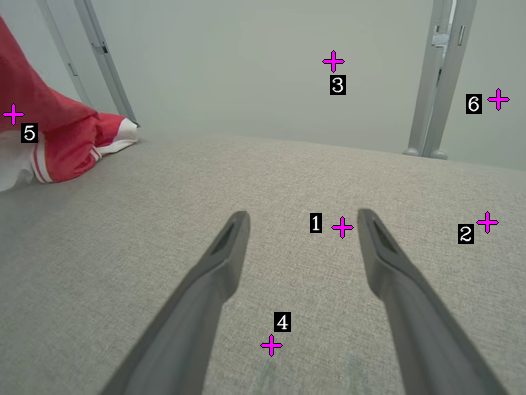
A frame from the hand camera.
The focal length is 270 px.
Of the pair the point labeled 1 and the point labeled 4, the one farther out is the point labeled 1.
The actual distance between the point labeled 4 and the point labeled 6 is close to 658 mm.
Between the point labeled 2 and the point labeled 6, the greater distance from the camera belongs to the point labeled 6.
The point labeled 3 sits 620 mm from the camera.
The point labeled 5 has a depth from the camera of 337 mm.
